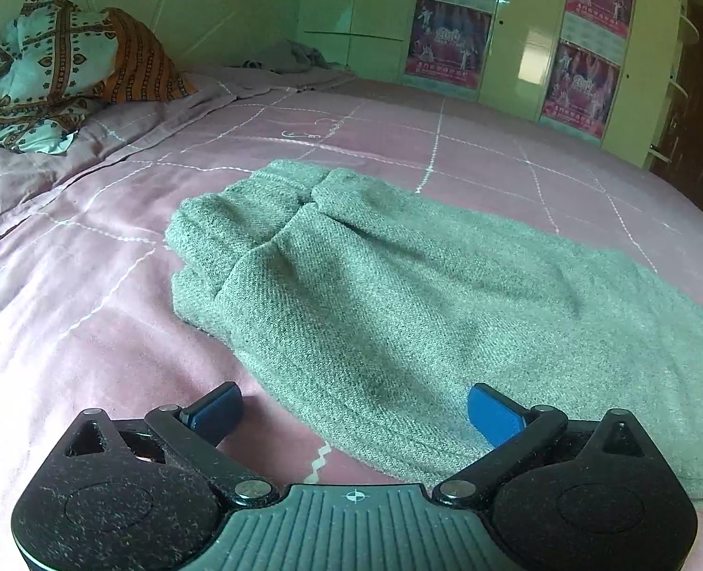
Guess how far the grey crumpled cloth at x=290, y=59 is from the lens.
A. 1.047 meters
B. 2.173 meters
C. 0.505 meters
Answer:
A
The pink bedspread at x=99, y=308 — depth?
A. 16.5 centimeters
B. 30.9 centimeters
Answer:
A
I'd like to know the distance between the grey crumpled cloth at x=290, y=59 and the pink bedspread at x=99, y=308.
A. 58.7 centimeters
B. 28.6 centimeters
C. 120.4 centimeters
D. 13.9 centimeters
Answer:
C
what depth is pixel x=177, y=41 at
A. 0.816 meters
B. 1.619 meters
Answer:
A
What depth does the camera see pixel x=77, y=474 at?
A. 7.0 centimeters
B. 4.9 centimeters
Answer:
B
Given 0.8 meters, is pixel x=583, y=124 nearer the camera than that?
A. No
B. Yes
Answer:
A
